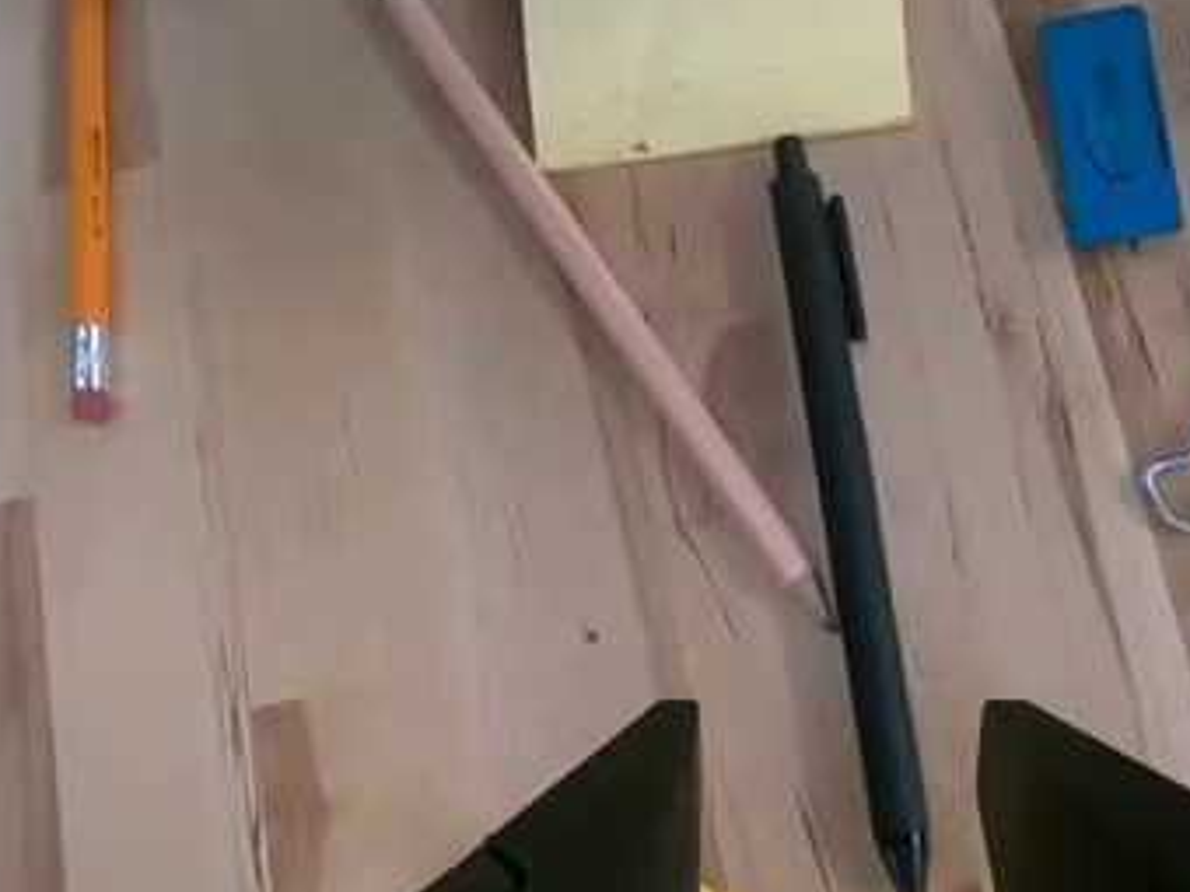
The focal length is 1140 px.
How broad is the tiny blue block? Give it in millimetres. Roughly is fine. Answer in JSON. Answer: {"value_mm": 20}
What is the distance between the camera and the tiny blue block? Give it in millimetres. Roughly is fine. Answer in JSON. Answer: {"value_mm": 213}
